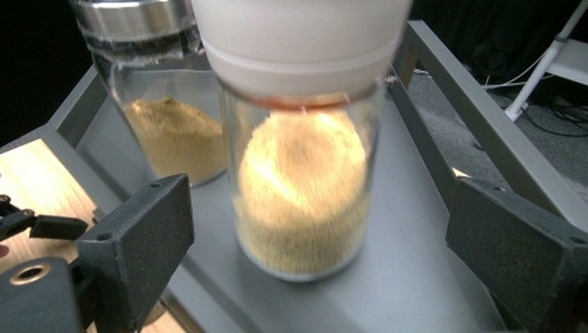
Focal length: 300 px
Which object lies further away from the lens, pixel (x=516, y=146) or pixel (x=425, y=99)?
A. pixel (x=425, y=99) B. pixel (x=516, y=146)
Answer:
A.
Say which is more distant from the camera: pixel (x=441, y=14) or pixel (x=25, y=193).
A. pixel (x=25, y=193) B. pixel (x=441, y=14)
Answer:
B.
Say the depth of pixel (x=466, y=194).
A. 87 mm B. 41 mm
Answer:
A.
